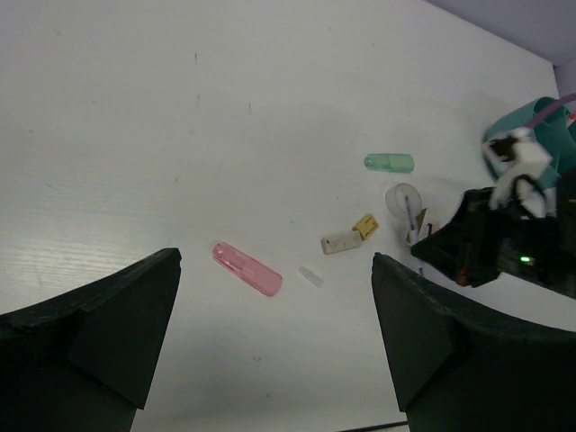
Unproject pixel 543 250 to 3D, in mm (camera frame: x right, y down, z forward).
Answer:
(221, 27, 303)

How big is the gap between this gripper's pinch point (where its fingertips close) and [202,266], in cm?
24.3

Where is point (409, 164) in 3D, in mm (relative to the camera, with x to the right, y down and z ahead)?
(181, -82, 524)

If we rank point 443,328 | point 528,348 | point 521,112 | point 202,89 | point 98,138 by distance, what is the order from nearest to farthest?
point 528,348 → point 443,328 → point 98,138 → point 202,89 → point 521,112

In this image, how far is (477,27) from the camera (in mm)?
709

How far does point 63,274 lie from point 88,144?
130mm

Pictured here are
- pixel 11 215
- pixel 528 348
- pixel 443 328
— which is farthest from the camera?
pixel 11 215

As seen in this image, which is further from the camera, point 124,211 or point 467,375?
point 124,211

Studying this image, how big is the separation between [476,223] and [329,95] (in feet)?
0.887

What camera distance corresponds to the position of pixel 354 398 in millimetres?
417

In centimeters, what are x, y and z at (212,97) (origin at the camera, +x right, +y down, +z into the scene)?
(-9.0, -14.6, 42.2)

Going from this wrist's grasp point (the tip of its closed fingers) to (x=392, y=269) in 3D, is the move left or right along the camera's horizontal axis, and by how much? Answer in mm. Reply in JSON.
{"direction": "right", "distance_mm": 41}

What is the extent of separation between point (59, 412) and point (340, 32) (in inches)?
22.91

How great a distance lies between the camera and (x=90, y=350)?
83 mm

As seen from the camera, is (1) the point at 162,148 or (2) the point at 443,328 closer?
(2) the point at 443,328

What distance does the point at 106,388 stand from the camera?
0.091 meters

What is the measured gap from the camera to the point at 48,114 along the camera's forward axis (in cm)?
34.2

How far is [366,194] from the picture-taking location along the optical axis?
1.608 ft

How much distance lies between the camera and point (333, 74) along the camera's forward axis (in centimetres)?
51.2

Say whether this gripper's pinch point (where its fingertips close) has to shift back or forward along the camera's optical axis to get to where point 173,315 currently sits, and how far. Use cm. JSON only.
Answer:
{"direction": "forward", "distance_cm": 20.3}

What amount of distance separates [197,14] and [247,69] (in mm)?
89

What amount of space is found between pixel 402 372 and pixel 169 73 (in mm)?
406

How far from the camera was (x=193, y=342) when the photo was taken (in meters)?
0.355

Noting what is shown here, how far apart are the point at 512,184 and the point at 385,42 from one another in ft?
1.185

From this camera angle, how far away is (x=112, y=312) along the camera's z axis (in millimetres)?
93

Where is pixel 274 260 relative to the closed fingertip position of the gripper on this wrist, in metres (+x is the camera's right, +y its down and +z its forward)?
(-0.010, 0.031, 0.262)

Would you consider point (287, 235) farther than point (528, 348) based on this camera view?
Yes
